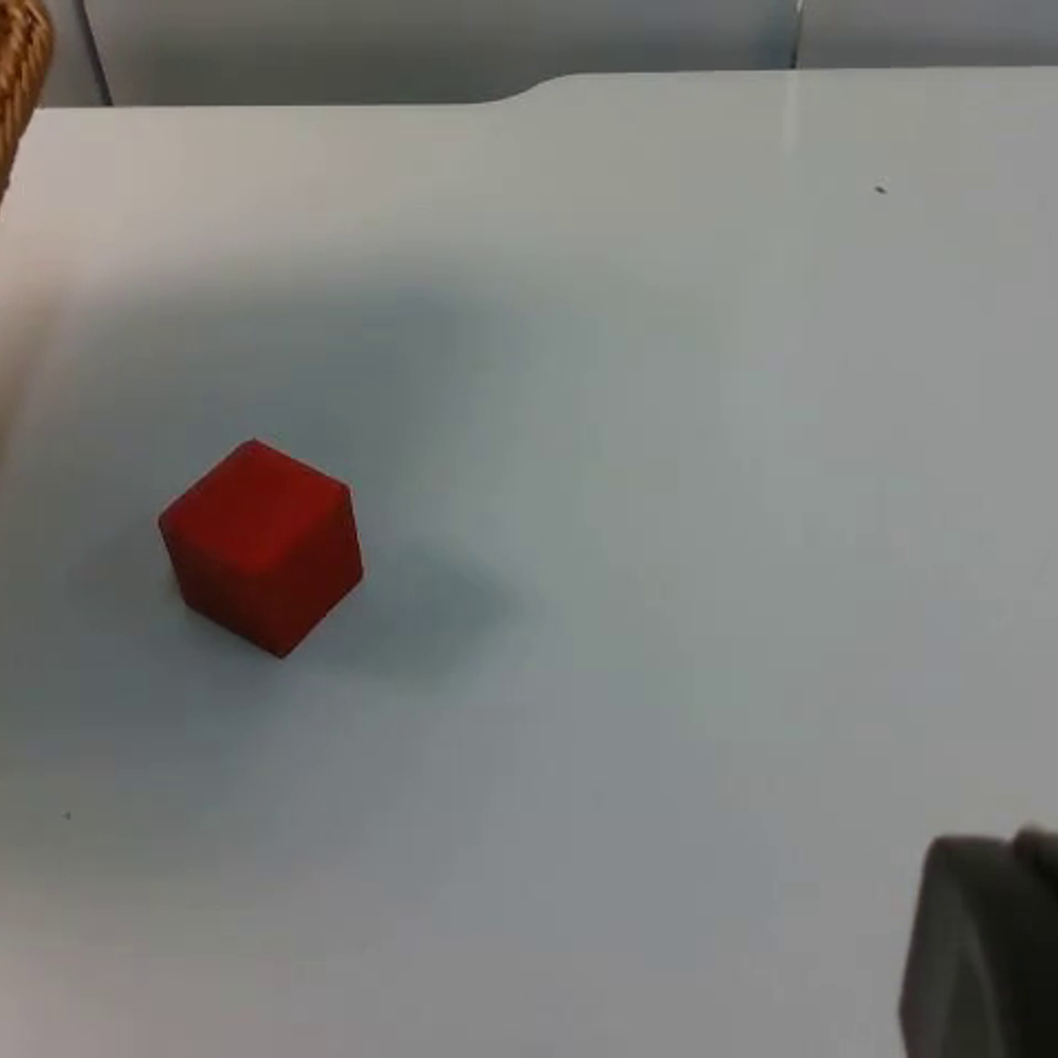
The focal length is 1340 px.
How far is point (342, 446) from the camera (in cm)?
56.9
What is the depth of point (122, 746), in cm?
47.3
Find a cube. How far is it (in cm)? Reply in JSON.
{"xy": [265, 547], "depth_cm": 46.2}
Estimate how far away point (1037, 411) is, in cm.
56.8
